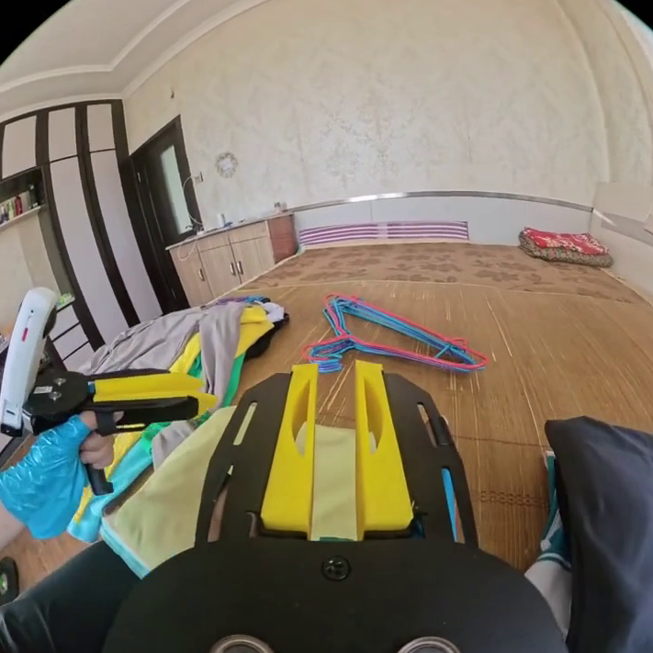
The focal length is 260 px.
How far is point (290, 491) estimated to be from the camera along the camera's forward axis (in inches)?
2.35

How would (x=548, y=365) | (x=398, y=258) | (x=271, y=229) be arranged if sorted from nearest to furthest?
(x=548, y=365)
(x=398, y=258)
(x=271, y=229)

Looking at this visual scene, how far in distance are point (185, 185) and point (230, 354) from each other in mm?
2839

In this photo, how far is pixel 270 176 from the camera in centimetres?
208.9

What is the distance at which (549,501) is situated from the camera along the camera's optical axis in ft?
0.648

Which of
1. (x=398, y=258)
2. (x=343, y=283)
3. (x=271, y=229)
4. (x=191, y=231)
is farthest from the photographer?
(x=191, y=231)

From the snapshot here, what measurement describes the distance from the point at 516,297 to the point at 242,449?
1.024 metres

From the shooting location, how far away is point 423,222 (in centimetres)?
179.4

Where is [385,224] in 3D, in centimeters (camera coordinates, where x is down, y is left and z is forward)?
(-79.7, -44.3, 190.4)

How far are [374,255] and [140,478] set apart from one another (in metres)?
1.584

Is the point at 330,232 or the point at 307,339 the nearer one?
the point at 307,339

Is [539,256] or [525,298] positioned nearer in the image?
[525,298]

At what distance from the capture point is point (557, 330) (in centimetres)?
55.5

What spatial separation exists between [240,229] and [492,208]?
1.896m

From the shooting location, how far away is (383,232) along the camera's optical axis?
6.323ft

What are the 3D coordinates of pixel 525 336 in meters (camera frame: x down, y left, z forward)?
(0.007, -0.520, 0.553)

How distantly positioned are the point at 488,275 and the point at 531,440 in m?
0.937

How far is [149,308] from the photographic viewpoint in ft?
9.596

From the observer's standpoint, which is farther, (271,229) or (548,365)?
(271,229)

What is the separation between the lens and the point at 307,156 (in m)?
1.907

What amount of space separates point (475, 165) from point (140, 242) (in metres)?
3.668

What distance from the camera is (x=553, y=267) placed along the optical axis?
1.093 m

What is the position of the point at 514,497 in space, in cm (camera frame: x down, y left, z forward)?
(20.6, -24.1, 22.1)
